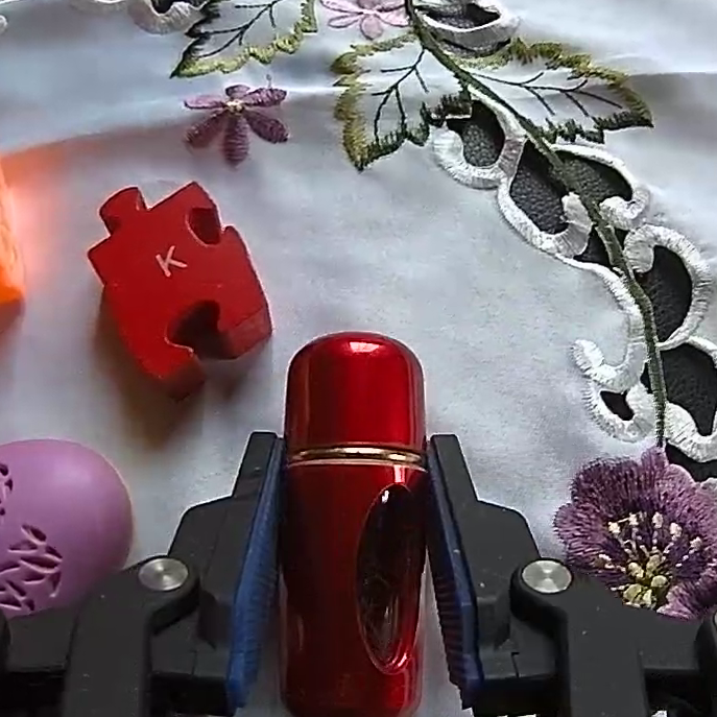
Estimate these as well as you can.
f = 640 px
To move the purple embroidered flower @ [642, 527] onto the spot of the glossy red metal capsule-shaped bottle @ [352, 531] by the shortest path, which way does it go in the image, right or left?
Left
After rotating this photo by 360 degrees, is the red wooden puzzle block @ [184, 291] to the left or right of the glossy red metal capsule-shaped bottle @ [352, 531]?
Left
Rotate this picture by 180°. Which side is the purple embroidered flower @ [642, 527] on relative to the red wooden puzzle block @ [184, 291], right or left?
Left
